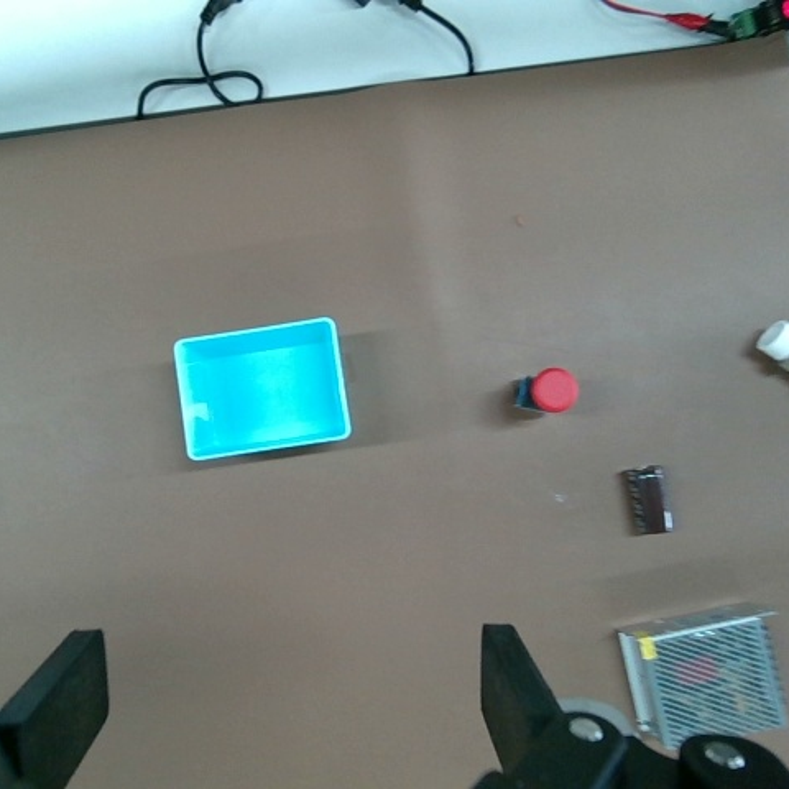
Q1. Horizontal and vertical move so the jaws point at the red button seen at (556, 390)?
(1) right by 19.6 cm, down by 3.8 cm (2) right by 19.6 cm, up by 3.8 cm (3) left by 19.6 cm, up by 3.8 cm (4) left by 19.6 cm, down by 3.8 cm
A1. (2)

Q2. How far away does the red button seen at (556, 390) sit from the point where this was shot?
(1) 25.5 cm (2) 54.2 cm (3) 37.2 cm
A2. (2)

